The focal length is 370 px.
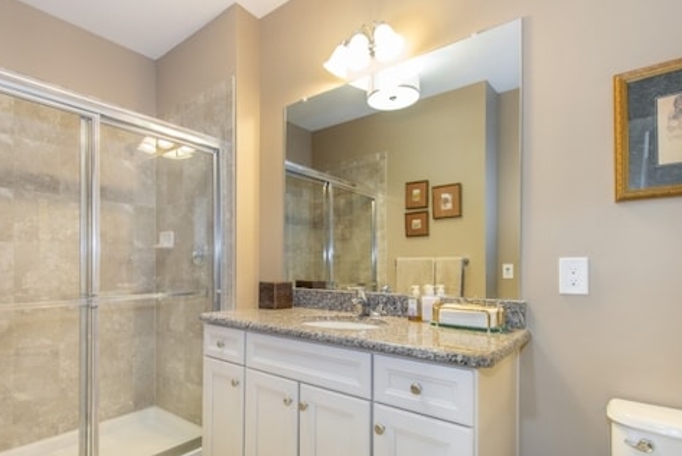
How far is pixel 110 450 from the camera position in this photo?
1950mm

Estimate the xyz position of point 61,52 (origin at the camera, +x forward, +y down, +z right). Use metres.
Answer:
(2.27, -1.08, -1.75)

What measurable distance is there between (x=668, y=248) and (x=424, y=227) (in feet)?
2.60

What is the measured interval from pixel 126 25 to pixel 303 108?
4.39ft

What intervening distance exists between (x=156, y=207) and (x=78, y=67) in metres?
0.99

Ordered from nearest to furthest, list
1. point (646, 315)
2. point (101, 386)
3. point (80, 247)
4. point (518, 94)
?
point (646, 315), point (518, 94), point (80, 247), point (101, 386)

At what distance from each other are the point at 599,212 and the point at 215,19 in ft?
7.60

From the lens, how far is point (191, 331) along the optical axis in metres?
2.39

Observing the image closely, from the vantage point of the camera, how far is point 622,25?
1.37 m

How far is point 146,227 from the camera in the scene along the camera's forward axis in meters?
2.61

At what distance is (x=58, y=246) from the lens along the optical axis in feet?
7.07

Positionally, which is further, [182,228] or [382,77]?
[182,228]

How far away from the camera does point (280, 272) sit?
85.1 inches

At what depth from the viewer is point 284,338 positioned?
55.0 inches

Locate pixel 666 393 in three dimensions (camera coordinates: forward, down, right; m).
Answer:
(1.20, 0.51, 0.98)

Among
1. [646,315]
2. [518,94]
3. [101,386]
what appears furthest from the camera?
[101,386]

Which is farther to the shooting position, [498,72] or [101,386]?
[101,386]

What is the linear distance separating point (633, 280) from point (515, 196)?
0.45 meters

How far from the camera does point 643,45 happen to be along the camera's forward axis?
1330 mm

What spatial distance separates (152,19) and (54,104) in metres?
1.04

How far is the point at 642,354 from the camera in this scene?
124 centimetres

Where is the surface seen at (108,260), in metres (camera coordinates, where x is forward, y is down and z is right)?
(2.40, 0.23, -1.59)

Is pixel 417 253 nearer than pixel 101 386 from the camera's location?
Yes
